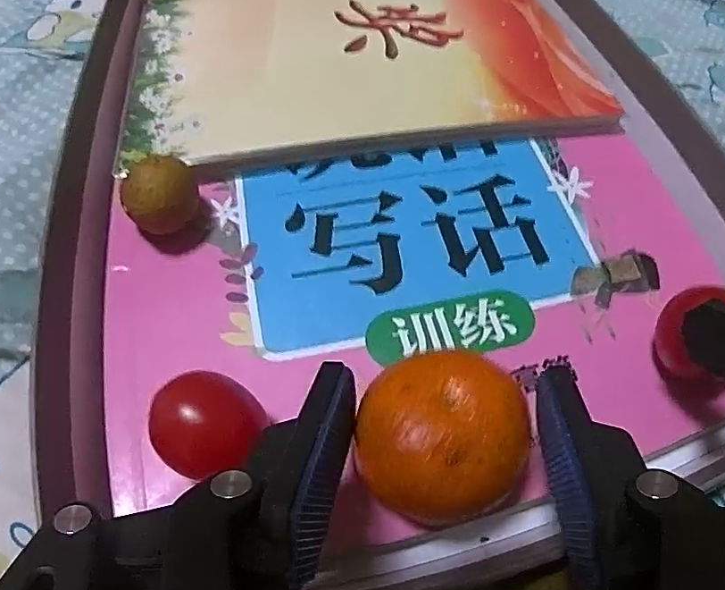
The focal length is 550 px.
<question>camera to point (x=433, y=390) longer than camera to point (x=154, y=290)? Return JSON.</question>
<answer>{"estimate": false}</answer>
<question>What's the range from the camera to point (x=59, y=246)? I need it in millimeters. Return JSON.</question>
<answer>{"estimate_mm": 142}</answer>
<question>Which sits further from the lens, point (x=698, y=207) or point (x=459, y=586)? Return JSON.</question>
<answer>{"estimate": "point (x=698, y=207)"}</answer>
